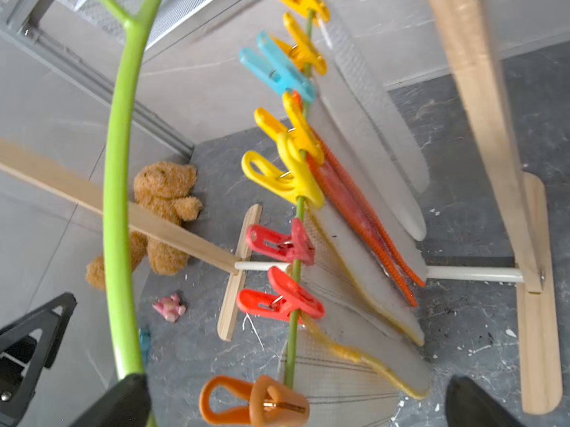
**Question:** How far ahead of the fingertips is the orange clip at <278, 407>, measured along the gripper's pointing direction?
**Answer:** 28 millimeters.

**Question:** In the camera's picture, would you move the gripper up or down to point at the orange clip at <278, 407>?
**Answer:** Down.

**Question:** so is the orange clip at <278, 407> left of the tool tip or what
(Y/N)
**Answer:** Y.

